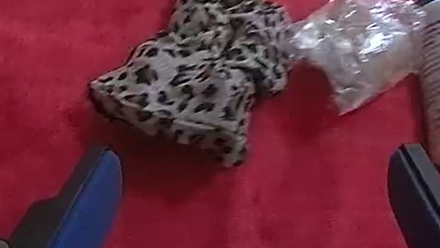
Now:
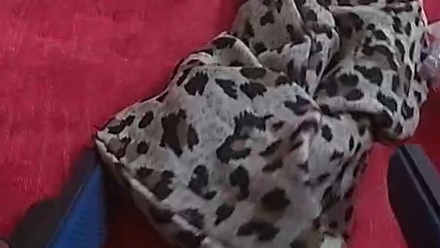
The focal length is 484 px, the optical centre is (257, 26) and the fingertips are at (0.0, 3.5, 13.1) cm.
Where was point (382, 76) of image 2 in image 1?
[257, 48]
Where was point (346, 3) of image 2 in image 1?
[235, 12]
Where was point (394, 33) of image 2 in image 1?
[264, 26]
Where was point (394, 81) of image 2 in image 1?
[265, 52]
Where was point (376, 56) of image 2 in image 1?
[253, 38]
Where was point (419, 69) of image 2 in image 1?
[284, 49]
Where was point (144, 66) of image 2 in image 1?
[113, 50]
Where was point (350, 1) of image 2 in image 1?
[237, 11]
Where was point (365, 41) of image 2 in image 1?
[246, 30]
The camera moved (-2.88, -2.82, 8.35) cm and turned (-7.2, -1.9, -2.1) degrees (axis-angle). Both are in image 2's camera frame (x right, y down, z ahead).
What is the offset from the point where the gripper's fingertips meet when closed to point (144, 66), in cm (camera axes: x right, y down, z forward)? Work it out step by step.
Match in image 1: (113, 50)
Lens distortion: small
With the camera's turn undone = (113, 50) rotated by (7.2, 1.9, 2.1) degrees = (130, -16)
Parallax in y = -16 - 66 = -82 px
Pixels from centre = -16 - 26 = -42 px
Depth = (focal length × move down - pixels from centre × move ahead) / parallax = (484 × (-2.82) - (-42) × 8.35) / (-82) = (-1364.88 - (-350.7)) / (-82) = -1014.18 / (-82) = 12.4 cm
Right of the camera = (x - centre x) × depth / focal length = (144 - 257) × 12.4 / 484 = -2.9 cm
Down from the camera = (y - centre y) × depth / focal length = (66 - 26) × 12.4 / 484 = 1.0 cm
Offset = (right, down, depth) - fingertips = (-2.9, 1.0, 12.4) - (0.0, 3.5, 13.1) = (-2.9, -2.5, -0.7) cm
Between the fingers? no
